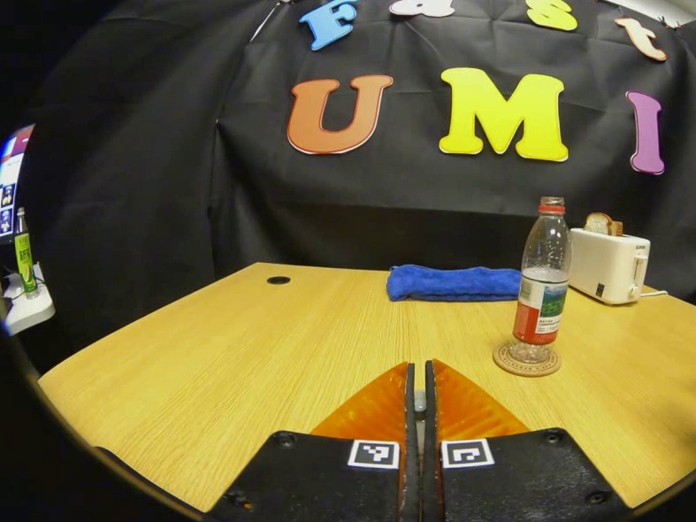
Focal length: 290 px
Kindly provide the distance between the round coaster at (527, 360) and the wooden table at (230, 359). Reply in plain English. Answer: I get 37.4 cm.
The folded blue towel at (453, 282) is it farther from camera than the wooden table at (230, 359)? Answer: yep
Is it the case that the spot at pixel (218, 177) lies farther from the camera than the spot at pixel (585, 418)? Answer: yep
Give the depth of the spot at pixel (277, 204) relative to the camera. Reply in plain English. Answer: About 81.4 cm.
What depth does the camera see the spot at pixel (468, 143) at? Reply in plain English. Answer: That's 62.1 cm.
